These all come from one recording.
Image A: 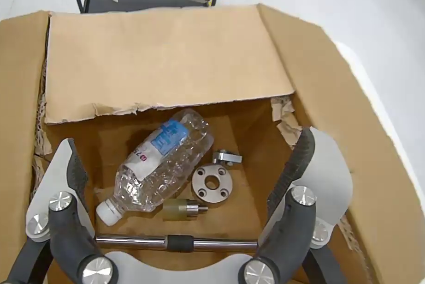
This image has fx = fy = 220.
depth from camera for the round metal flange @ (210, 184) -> 0.318 metres
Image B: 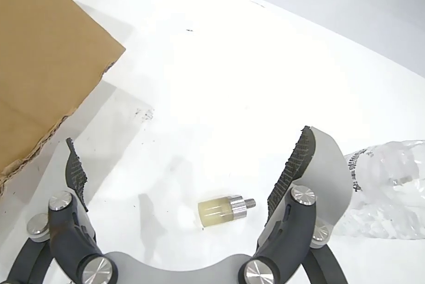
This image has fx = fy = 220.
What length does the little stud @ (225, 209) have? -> 0.068 metres
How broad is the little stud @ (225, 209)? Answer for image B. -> 0.026 metres
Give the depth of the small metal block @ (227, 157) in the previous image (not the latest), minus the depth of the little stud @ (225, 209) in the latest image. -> 0.080 metres
